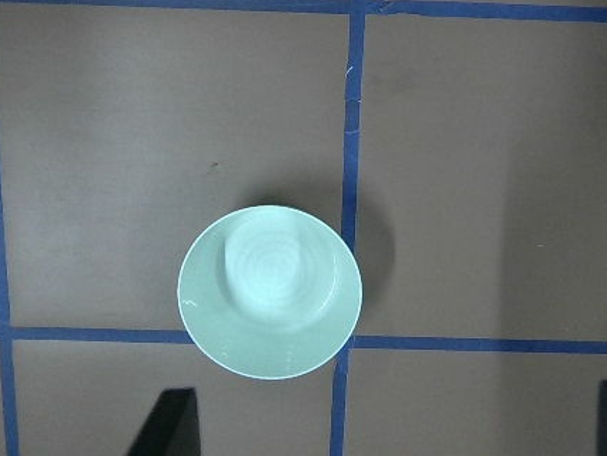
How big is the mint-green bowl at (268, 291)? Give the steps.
Actual size ≈ 12.0 cm
Edges: (177, 292), (362, 292)
Size in the image = 362 - 177 = 185 px
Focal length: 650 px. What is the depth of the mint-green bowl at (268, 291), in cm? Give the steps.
Depth = focal length × actual size / size in the image = 650 × 12.0 / 185 = 42.2 cm
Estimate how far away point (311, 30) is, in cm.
43.0
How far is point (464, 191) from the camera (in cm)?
45.3
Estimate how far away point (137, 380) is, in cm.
47.6
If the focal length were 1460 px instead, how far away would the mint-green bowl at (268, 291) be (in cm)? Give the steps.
Depth = focal length × actual size / size in the image = 1460 × 12.0 / 185 = 94.7 cm
